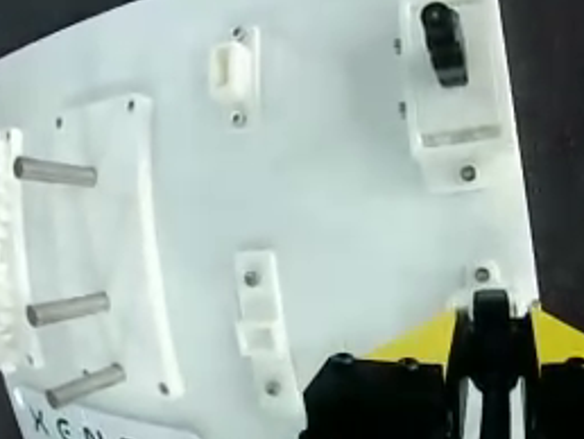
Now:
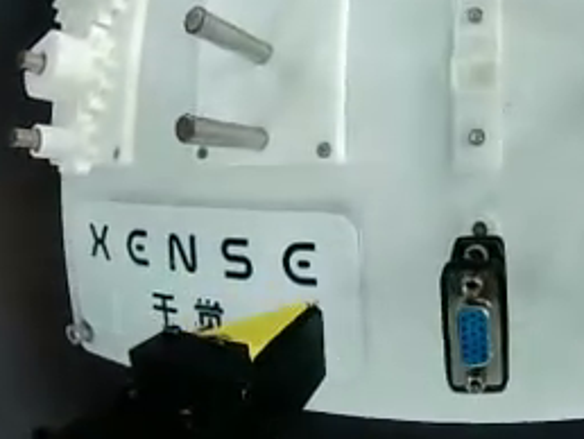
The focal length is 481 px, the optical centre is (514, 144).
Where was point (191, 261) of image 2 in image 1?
out of view
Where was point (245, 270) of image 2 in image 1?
out of view
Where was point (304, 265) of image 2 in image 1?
out of view
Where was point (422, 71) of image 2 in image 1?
[223, 324]
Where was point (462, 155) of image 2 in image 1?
[266, 401]
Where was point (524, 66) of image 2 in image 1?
[304, 323]
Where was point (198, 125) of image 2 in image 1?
[61, 396]
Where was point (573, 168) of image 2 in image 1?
hidden
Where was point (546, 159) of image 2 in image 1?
hidden
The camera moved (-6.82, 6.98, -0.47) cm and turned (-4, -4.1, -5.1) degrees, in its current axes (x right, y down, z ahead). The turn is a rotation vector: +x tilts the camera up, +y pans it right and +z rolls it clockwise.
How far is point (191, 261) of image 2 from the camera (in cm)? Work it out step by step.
Same point in image 1: out of view, so can't triangulate
Estimated depth ≈ 14.8 cm
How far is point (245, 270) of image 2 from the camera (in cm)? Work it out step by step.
Same point in image 1: out of view, so can't triangulate
Estimated depth ≈ 14.8 cm
